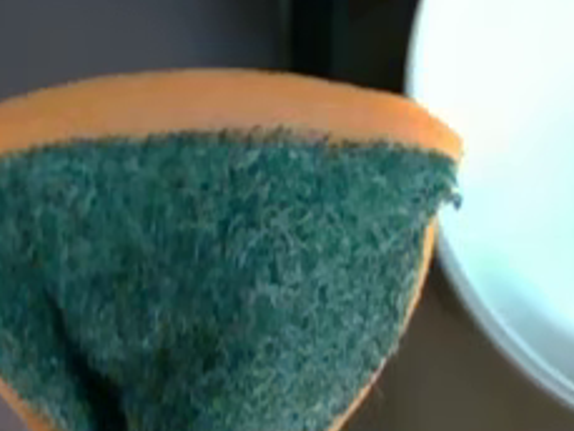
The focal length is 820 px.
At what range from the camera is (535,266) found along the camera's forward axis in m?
0.256

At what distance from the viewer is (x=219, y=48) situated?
0.241 metres

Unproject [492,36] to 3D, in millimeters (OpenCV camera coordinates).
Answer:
(61, -54, 255)

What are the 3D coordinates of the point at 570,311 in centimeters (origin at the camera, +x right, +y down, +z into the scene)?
(8.5, 2.9, 25.7)

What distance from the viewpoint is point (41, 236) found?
74 mm

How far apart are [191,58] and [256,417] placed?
17.5 centimetres

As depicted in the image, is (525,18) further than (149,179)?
Yes

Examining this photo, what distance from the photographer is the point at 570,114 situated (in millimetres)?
262

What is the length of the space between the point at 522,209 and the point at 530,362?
0.047m

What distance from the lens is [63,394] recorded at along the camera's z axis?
0.252 ft

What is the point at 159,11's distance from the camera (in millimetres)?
239

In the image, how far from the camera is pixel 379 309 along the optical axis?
82 mm

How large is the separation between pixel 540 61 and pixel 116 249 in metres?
0.214

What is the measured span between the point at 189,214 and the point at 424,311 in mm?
187

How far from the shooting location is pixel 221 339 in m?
0.076

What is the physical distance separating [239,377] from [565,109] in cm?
21.0

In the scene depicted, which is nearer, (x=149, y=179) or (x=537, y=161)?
(x=149, y=179)

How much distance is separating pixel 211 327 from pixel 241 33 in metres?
0.179

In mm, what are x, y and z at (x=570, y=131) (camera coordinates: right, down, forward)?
(85, -26, 262)

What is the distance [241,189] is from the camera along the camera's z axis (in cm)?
7.3
